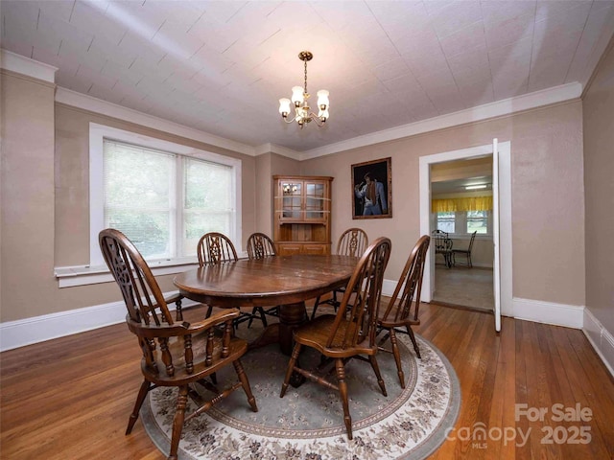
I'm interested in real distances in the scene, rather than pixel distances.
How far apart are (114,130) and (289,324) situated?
118 inches

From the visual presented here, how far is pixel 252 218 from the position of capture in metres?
4.35

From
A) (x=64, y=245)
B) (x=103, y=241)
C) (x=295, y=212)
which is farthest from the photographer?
(x=295, y=212)

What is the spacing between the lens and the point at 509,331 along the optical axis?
2420mm

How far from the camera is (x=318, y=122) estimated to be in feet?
10.3

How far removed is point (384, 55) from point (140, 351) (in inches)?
129

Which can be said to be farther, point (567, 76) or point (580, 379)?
point (567, 76)

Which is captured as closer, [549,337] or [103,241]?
[103,241]

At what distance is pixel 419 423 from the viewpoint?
1.27m

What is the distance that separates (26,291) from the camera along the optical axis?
2207 millimetres

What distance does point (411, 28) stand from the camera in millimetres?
1754

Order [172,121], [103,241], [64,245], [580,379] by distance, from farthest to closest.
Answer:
[172,121] > [64,245] > [580,379] > [103,241]

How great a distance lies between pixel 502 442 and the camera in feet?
3.80

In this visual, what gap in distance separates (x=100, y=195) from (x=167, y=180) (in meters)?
0.80

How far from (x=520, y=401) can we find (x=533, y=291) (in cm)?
180

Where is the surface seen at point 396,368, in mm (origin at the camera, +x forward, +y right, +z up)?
(1746, 650, -1005)

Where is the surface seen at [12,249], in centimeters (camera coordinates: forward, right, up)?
(213, -260, -17)

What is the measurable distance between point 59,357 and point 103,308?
0.73 metres

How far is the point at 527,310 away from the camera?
2693mm

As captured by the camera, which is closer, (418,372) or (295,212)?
(418,372)

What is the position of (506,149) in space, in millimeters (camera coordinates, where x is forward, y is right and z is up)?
(2811, 2322, 934)

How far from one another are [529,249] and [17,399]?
4.54m

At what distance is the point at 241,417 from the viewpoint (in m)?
1.32
